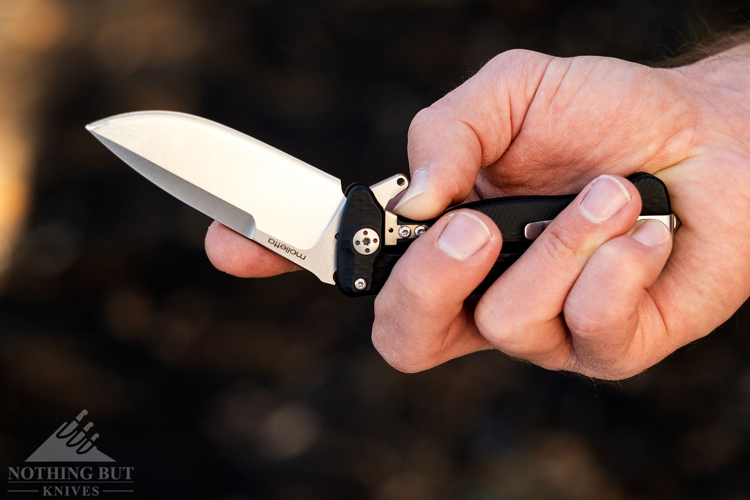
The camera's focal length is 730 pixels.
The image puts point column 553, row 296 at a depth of 21 centimeters.
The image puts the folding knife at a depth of 22 centimeters.
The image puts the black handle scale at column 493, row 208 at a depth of 22 centimeters.
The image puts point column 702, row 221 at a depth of 23 centimeters.
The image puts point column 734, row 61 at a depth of 27 centimeters.
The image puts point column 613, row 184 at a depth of 21 centimeters.
